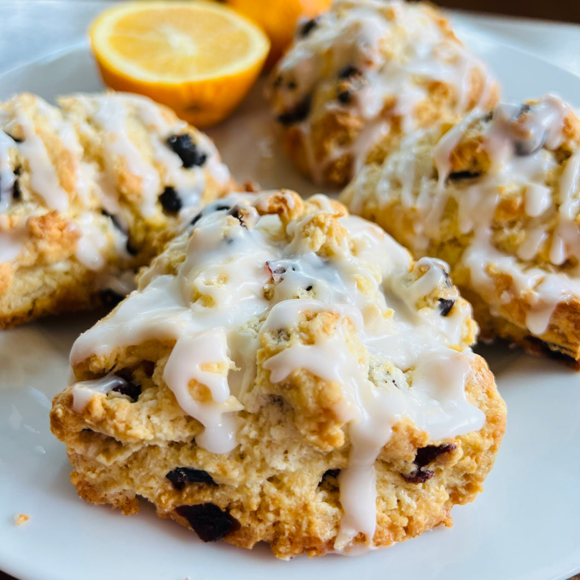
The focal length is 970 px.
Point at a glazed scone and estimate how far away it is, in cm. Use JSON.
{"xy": [284, 386], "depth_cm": 18.1}
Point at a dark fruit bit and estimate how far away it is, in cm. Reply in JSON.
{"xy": [207, 521], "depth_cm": 18.7}
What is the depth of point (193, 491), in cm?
18.7
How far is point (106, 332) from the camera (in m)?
0.193
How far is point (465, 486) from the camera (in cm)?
19.4
